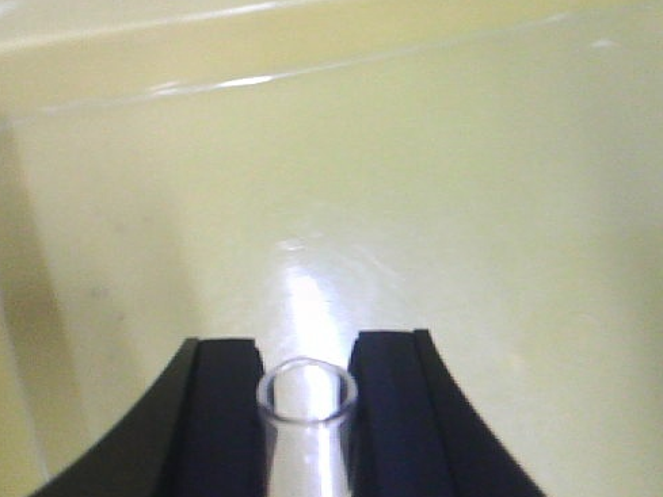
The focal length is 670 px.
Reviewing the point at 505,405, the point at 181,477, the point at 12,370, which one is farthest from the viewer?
the point at 505,405

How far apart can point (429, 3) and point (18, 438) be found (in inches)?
6.70

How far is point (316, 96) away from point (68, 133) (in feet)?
0.251

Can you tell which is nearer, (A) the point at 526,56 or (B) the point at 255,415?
(B) the point at 255,415

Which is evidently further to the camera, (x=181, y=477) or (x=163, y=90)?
(x=163, y=90)

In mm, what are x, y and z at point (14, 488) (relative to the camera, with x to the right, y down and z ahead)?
(-78, 59, 165)

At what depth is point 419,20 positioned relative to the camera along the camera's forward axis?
214 millimetres

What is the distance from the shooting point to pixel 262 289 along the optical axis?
20.4 cm

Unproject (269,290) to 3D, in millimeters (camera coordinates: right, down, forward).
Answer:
(-19, 13, 205)

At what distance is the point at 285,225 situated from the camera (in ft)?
0.682

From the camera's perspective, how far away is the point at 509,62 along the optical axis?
241mm

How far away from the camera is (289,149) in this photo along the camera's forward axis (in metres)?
0.209

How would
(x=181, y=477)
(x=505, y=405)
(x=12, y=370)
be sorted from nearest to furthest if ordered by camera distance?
1. (x=181, y=477)
2. (x=12, y=370)
3. (x=505, y=405)

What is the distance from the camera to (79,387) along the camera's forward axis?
0.186 m

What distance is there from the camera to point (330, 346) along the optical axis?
21.2 cm

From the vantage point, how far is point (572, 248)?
24.8 centimetres

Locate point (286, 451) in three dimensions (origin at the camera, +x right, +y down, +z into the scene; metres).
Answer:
(-0.007, 0.030, 0.101)

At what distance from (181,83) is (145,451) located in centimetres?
14.1

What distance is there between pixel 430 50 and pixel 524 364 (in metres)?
0.114

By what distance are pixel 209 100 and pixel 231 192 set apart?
29 millimetres

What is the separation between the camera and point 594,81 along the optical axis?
25.5 cm

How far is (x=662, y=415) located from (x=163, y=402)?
0.226 metres
